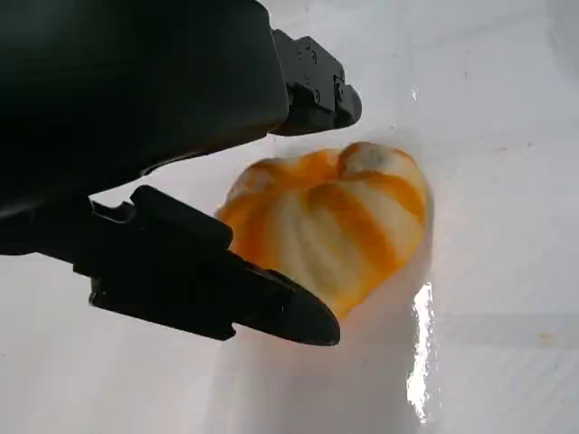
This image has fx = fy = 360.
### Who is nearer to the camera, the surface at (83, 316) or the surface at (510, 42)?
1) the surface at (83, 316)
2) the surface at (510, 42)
2

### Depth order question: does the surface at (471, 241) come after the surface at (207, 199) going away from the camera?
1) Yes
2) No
2

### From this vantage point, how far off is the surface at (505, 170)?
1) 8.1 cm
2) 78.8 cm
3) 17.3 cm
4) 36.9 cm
3

